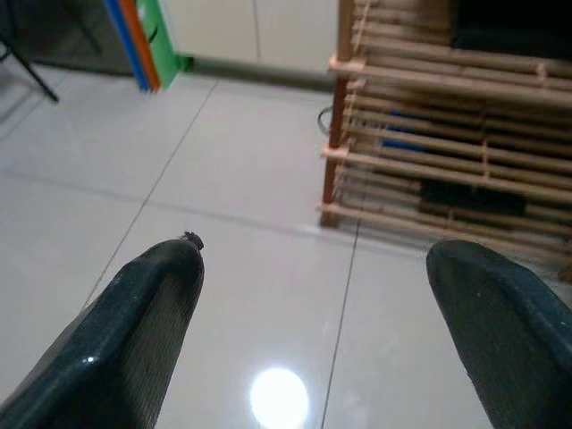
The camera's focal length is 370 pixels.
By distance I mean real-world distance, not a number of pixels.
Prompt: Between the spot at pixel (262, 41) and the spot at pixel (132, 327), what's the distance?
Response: 1196 millimeters

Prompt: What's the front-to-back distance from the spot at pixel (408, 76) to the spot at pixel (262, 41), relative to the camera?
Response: 563 millimeters

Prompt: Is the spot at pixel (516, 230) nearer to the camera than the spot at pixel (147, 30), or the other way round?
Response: the spot at pixel (516, 230)

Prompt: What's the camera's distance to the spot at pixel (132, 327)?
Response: 61 millimeters

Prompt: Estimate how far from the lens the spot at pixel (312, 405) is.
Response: 711 millimeters

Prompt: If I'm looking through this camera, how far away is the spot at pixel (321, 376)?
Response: 737 millimeters

